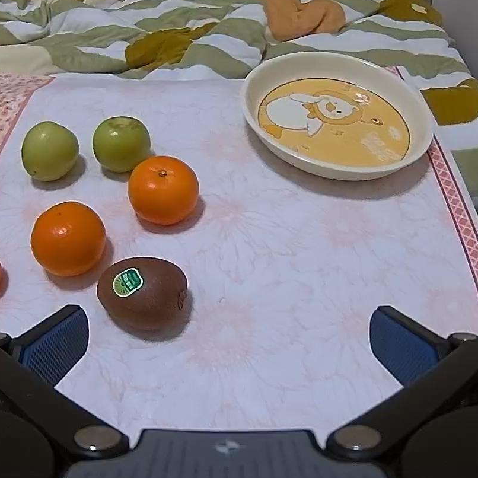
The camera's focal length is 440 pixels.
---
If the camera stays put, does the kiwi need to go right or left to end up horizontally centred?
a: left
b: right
b
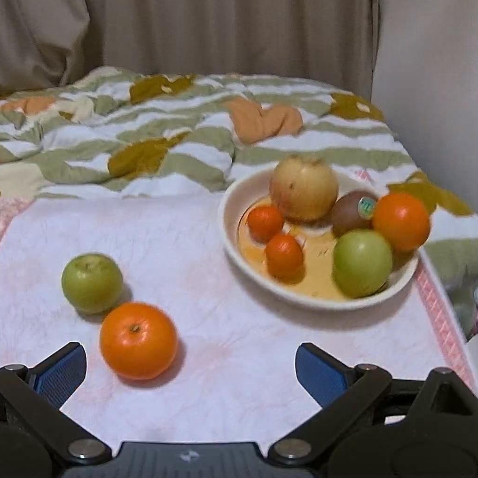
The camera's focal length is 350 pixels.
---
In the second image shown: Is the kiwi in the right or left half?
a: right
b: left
a
